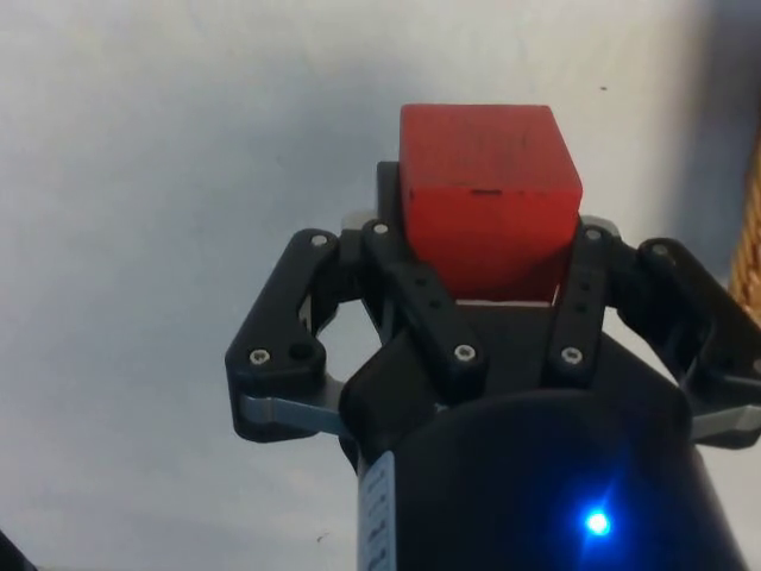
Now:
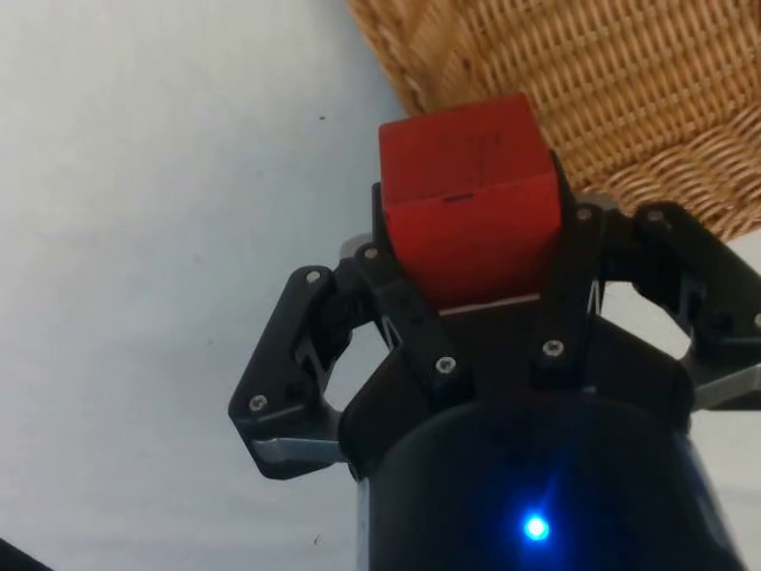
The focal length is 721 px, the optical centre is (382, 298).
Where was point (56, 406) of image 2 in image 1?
[115, 332]
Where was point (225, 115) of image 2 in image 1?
[508, 54]
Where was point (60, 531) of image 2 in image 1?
[29, 479]
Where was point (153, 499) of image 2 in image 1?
[166, 462]
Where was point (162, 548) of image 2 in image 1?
[141, 520]
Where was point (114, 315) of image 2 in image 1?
[249, 244]
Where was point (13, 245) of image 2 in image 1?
[180, 130]
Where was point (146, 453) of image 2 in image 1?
[189, 409]
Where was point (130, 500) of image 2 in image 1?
[137, 458]
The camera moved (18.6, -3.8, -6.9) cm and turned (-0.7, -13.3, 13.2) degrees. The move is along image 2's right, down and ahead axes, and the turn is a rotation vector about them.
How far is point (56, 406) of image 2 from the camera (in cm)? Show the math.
Match in image 1: (115, 332)
Lens distortion: small
Corrected for the turn = (115, 332) rotated by (0.7, 13.3, -13.2) degrees = (305, 360)
Parallax in x = 305 - 56 = 249 px
Pixels from centre = 305 - 382 = -77 px
Depth = (focal length * move right - pixels from centre * move ahead) / parallax = (721 * 18.6 - (-77) * (-6.9)) / 249 = (13410.6 - 531.3) / 249 = 12879.3 / 249 = 51.7 cm
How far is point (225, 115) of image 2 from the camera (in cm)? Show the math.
Match in image 1: (508, 54)
Lens distortion: small
Corrected for the turn = (508, 54) rotated by (0.7, 13.3, -13.2) degrees = (624, -15)
Parallax in x = 624 - 225 = 399 px
Pixels from centre = 624 - 382 = 242 px
Depth = (focal length * move right - pixels from centre * move ahead) / parallax = (721 * 18.6 - 242 * (-6.9)) / 399 = (13410.6 - (-1669.8)) / 399 = 15080.4 / 399 = 37.8 cm
